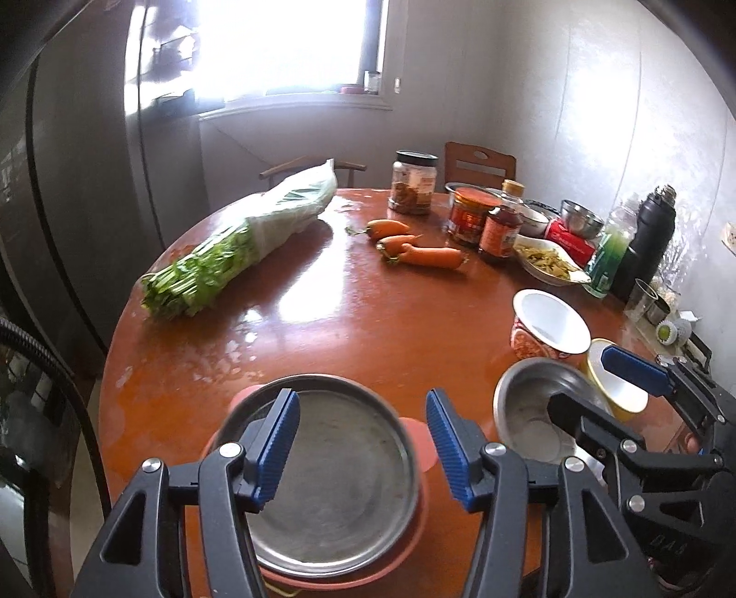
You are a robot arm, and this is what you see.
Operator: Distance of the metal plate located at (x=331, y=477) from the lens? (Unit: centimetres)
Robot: 16.8 centimetres
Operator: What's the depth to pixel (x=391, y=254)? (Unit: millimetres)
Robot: 418 millimetres
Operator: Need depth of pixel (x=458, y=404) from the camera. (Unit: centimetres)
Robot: 25.2 centimetres
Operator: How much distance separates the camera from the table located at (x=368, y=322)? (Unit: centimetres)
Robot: 32.5 centimetres
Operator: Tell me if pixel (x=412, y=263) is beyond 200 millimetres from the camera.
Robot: yes
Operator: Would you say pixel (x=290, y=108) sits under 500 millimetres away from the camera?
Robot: no
